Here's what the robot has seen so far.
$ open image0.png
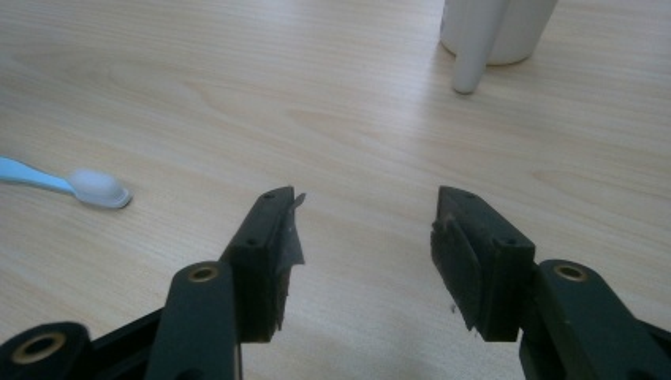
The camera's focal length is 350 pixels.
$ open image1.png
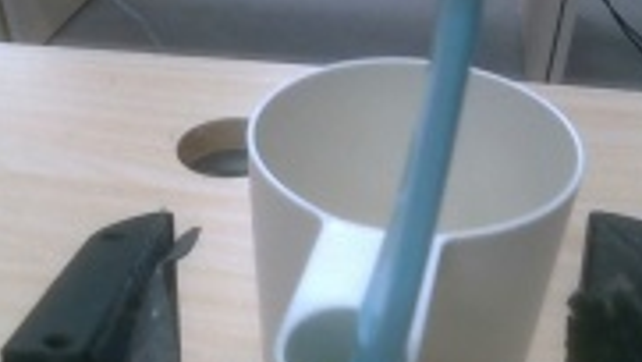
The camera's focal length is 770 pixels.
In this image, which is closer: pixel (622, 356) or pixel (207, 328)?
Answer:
pixel (622, 356)
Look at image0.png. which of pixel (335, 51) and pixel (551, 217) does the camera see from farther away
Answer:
pixel (335, 51)
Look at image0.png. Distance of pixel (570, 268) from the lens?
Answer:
0.067 m
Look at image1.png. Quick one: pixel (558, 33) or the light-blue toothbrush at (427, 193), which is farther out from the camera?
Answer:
pixel (558, 33)
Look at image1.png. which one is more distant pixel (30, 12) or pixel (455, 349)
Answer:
pixel (30, 12)
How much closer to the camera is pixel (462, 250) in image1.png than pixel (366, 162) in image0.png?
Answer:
0.048 m
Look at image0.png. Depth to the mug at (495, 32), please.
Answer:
0.192 m
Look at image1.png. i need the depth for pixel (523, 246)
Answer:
0.156 m
